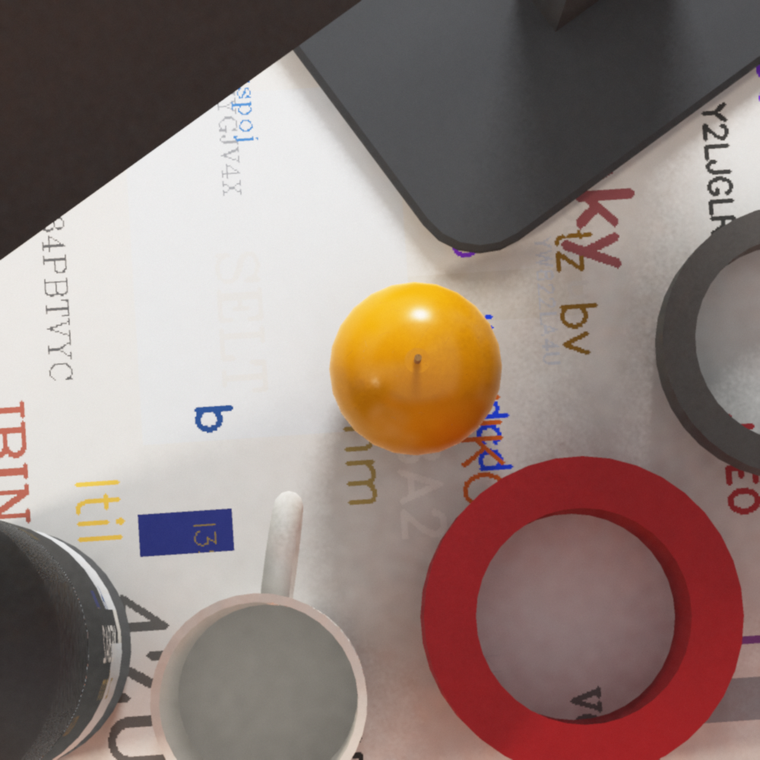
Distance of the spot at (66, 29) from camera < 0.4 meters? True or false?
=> False.
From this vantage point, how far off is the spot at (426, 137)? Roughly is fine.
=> The distance between the lens and the spot at (426, 137) is 0.96 meters.
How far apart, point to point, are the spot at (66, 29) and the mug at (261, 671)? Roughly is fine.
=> The spot at (66, 29) and the mug at (261, 671) are 0.37 meters apart.
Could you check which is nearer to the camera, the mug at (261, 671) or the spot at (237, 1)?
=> Of the spot at (237, 1) and the mug at (261, 671), the one nearer the lens is the spot at (237, 1).
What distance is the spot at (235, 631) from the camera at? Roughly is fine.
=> From where the picture was taken, the spot at (235, 631) is about 0.95 meters away.
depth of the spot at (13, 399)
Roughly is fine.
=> Relative to the camera, the spot at (13, 399) sits at a depth of 0.96 meters.
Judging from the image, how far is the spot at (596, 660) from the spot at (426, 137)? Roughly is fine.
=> The spot at (596, 660) and the spot at (426, 137) sit about 0.20 meters from each other.
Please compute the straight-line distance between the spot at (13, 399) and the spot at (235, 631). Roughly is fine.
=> A string stretched from the spot at (13, 399) to the spot at (235, 631) would measure 0.12 meters.
